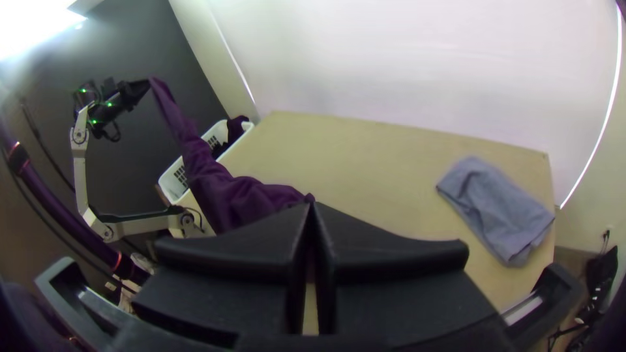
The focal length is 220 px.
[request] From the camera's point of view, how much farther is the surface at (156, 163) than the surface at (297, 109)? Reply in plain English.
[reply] Around 24.3 centimeters, I think.
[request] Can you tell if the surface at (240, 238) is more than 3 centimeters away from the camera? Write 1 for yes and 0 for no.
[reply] 1
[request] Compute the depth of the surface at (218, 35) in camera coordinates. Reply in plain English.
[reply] Approximately 118.9 centimeters.
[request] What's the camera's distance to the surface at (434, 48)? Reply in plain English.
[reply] 58.6 centimeters from the camera.
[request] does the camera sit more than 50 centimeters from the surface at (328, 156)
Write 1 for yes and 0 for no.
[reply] 1
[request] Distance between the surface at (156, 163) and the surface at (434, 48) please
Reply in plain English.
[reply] That's roughly 192.3 centimeters.
